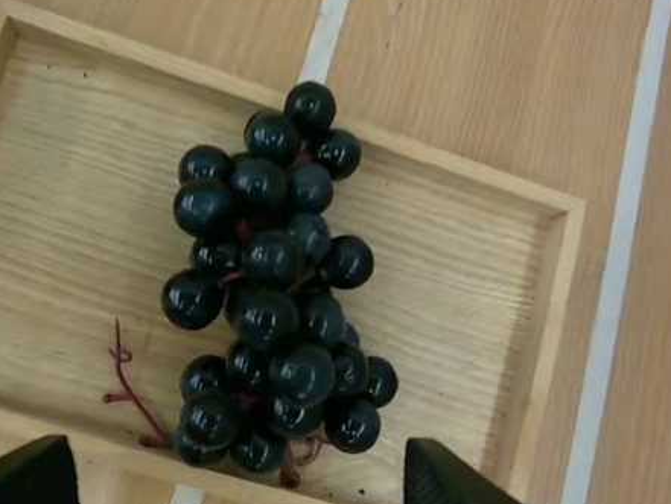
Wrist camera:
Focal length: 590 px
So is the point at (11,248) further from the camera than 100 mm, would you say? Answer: Yep
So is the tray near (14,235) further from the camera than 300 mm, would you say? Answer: Nope
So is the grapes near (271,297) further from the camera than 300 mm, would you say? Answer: Nope
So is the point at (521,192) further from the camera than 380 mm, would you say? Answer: Nope
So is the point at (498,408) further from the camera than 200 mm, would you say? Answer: Yep
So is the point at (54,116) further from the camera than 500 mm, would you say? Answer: Nope
